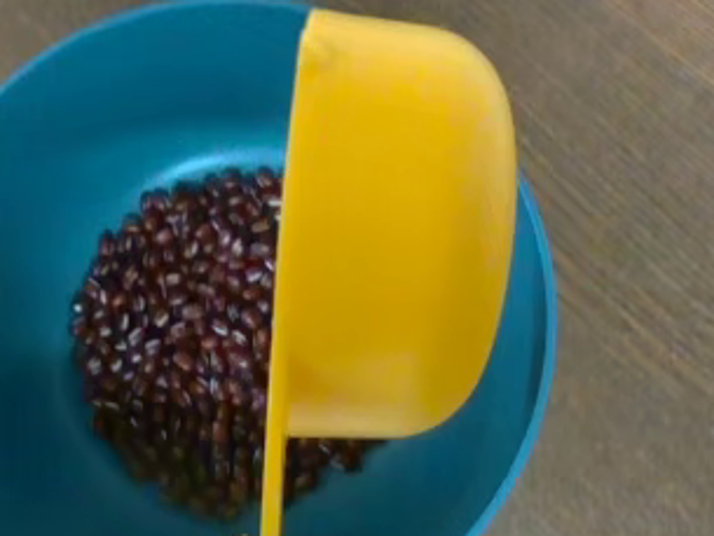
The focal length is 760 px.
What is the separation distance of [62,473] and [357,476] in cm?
9.1

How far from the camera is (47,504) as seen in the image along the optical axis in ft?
0.675

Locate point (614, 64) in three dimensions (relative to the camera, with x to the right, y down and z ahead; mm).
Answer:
(102, -81, 317)

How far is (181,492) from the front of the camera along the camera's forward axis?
0.236 metres

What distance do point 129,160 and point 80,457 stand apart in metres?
0.097

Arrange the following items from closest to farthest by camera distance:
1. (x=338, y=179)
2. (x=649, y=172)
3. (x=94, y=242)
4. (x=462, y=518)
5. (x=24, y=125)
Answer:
(x=338, y=179), (x=462, y=518), (x=24, y=125), (x=94, y=242), (x=649, y=172)

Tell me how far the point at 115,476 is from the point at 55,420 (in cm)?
2.6

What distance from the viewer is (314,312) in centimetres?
9.0

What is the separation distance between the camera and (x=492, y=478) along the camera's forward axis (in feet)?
0.606

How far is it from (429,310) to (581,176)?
0.231 metres

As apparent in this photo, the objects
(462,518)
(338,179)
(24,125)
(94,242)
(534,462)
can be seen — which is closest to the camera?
(338,179)

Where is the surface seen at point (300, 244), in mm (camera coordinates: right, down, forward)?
(-7, -3, 89)

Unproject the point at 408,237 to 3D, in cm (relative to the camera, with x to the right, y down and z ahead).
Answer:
(0.6, -0.4, 9.2)

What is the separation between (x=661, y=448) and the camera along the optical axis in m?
0.285

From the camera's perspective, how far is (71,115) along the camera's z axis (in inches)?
8.59

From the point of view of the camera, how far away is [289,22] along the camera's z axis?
20.7 cm

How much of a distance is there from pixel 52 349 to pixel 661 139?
0.791 ft

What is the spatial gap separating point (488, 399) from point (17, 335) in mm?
143

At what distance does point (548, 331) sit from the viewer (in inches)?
7.34

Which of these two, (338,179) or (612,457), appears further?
(612,457)

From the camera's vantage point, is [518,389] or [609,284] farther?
[609,284]

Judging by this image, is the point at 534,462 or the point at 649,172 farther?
the point at 649,172

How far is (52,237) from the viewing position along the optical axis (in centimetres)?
23.8
